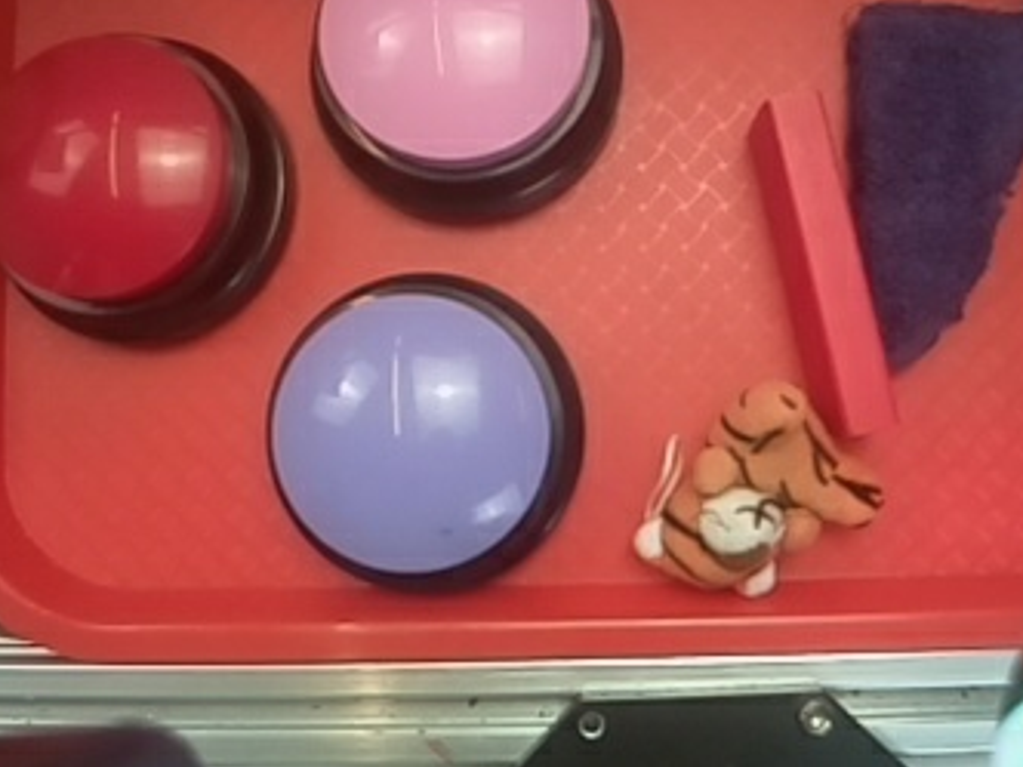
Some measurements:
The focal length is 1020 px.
At full length, the block measures close to ninety-one millimetres.
